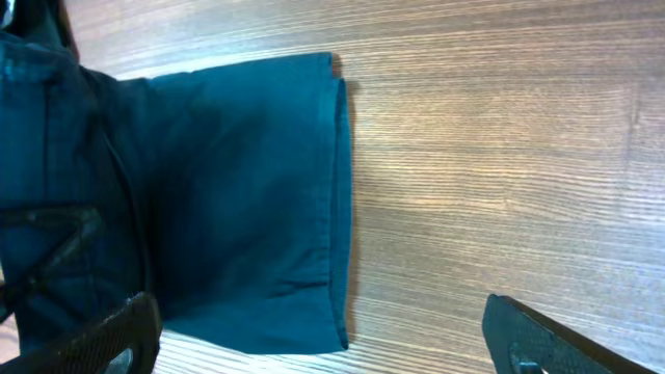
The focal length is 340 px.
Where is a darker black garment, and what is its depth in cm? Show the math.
Location: (204, 152)
Endpoints: (172, 328), (176, 73)
Size in pixels = √((176 − 172)² + (328 − 73)²) = 255 px
Real size ≈ 27.8 cm
Depth = focal length × real size / size in pixels = 340 × 27.8 / 255 = 37.1 cm
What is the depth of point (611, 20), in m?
0.243
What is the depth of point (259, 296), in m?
0.327
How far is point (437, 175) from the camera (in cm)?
28.5
